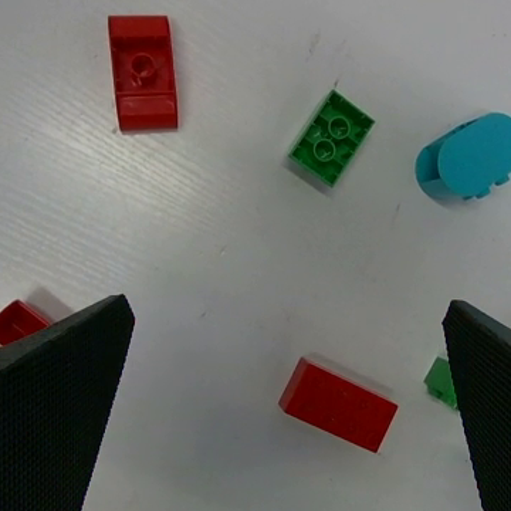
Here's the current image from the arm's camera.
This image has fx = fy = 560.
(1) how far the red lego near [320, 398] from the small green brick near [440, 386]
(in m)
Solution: Roughly 0.08 meters
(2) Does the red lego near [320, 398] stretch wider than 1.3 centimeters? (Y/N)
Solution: Y
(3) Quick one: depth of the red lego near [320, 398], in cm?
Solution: Roughly 32 centimeters
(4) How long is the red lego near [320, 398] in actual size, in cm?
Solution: Roughly 7 centimeters
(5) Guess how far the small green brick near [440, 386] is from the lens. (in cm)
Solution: Roughly 34 centimeters
